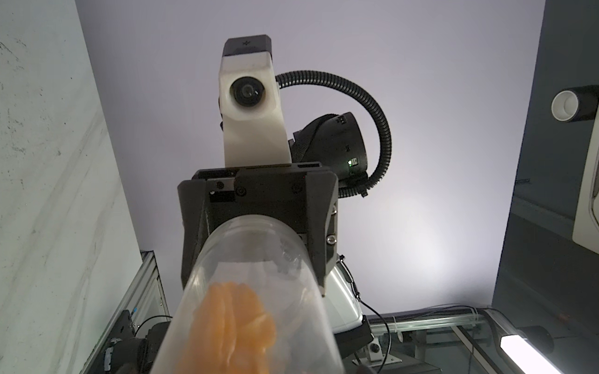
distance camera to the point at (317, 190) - 0.206 meters
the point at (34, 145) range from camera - 0.390 meters
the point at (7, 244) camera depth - 0.321 meters
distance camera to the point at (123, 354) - 0.496 meters
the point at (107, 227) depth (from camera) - 0.571 meters
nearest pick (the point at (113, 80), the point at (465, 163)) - The point at (113, 80)
